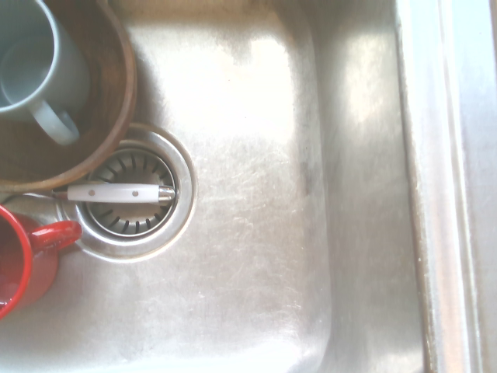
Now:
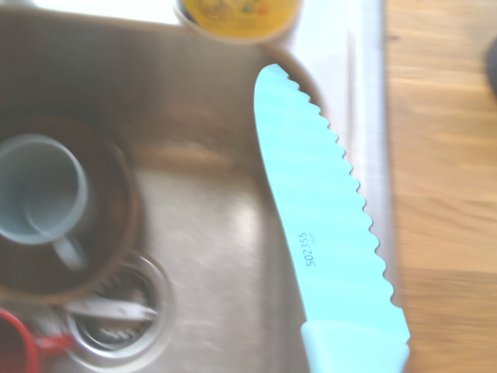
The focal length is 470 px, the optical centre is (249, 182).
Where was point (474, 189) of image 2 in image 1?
out of view
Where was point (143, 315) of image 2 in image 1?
[158, 196]
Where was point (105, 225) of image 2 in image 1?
[97, 93]
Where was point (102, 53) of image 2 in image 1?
out of view
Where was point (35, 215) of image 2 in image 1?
[13, 90]
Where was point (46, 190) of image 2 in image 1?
[21, 59]
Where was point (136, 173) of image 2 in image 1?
[129, 29]
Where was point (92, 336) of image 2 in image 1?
[106, 227]
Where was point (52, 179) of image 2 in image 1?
[25, 44]
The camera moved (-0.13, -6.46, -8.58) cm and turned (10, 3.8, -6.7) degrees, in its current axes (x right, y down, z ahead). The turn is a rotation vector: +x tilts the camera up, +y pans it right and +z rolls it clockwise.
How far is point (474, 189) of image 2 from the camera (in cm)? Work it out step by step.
In image 1: out of view, so can't triangulate
Depth by eye ≈ 46.3 cm
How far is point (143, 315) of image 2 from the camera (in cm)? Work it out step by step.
In image 1: (158, 196)
Lens distortion: small
Corrected for the turn = (158, 196) rotated by (-10, -3.8, 6.7) degrees = (117, 267)
Parallax in y = 267 − 315 = -48 px
Pixels from centre = 267 − 182 = 85 px
Depth = (focal length × move down − pixels from centre × move ahead) / parallax = (470 × (-6.46) − 85 × (-8.58)) / (-48) = (-3036.2 − (-729.3)) / (-48) = -2306.9 / (-48) = 48.1 cm
